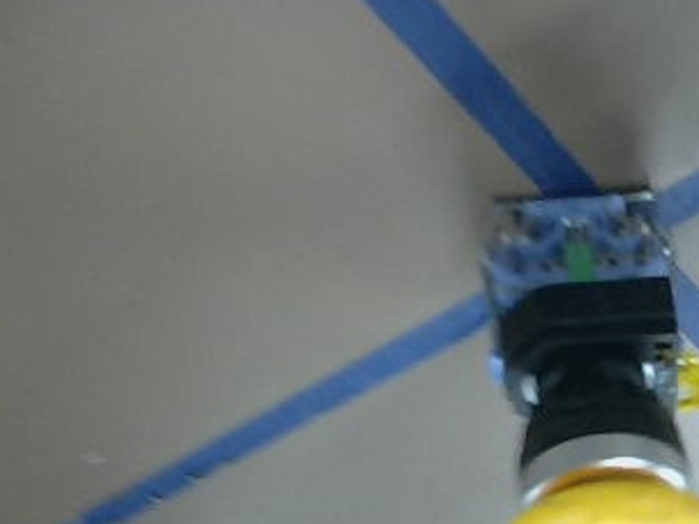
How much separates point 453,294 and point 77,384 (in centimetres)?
9.4

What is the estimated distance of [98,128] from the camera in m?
0.212

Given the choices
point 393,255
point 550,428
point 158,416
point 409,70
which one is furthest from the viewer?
point 158,416

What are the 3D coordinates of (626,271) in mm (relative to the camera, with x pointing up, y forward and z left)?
(-2, 194, -51)

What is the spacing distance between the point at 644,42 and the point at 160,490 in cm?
17.8

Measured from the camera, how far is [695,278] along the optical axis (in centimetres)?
22.4

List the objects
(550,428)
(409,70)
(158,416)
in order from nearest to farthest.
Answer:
(550,428) → (409,70) → (158,416)

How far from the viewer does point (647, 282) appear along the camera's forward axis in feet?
0.627

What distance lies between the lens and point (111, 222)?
0.751 ft

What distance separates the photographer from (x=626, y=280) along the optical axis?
0.631 ft

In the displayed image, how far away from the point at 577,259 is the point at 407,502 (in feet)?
0.382

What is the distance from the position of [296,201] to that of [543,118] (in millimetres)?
53

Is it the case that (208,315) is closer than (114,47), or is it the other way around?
(114,47)

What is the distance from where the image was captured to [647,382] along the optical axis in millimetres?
184

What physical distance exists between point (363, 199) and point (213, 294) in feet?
0.144

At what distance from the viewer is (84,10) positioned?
0.194m

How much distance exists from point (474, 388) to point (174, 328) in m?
0.070

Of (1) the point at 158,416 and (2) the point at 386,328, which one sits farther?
(1) the point at 158,416

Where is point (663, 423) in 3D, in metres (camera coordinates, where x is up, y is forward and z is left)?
(-0.026, 0.170, -0.051)

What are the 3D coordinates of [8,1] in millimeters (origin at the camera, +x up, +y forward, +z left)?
(44, 195, 57)

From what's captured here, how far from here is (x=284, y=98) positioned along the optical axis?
0.203 meters

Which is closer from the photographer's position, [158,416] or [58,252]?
[58,252]

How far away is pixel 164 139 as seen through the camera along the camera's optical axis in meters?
0.212
